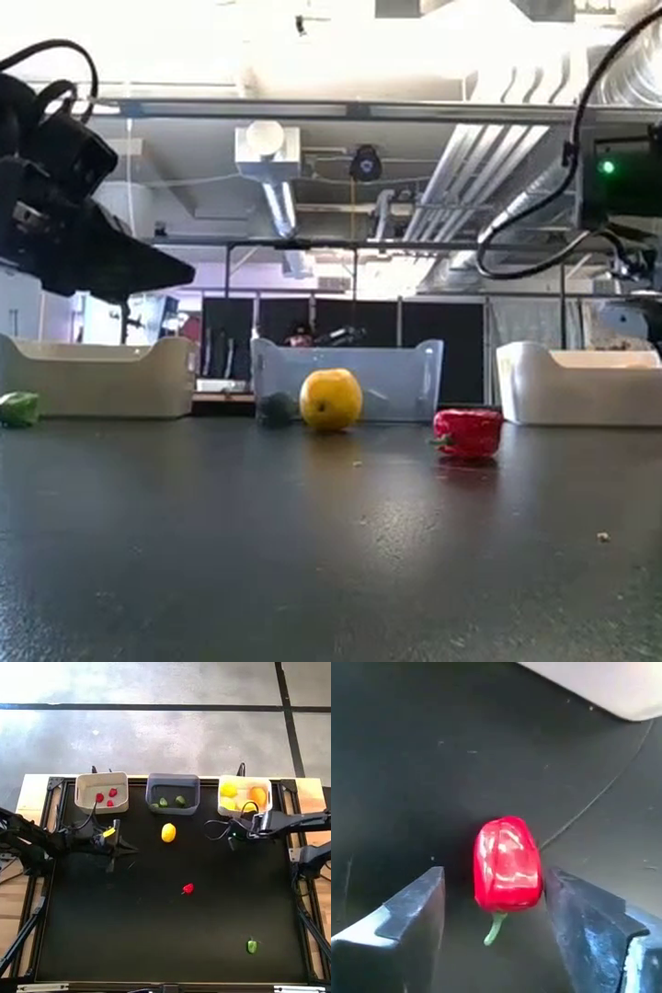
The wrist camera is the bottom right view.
1. Which way in the onboard image, up or down, gets the tool pointing at the bin seen at <632, 685>?
Up.
2. Left or right of the gripper: the bin seen at <632, 685>?
Right.
3. How far ahead of the fingertips is the bin seen at <632, 685>, measured along the gripper's pointing direction in centimetres?
2.7 cm.
